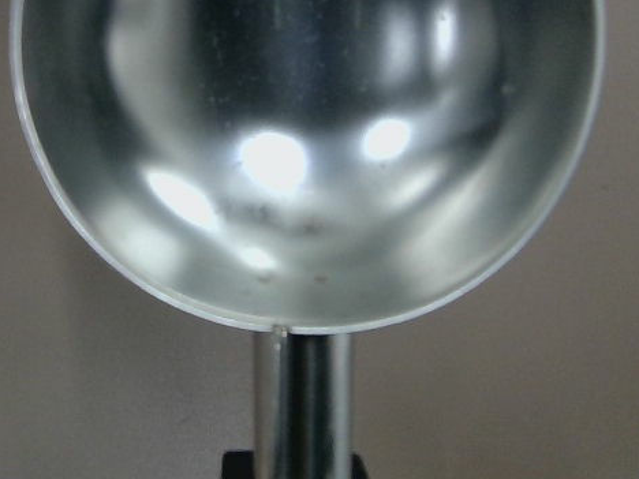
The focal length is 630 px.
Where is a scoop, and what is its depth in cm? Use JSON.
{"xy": [306, 45], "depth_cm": 14.6}
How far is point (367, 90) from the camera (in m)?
0.147
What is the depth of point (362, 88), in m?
0.147
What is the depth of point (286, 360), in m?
0.123
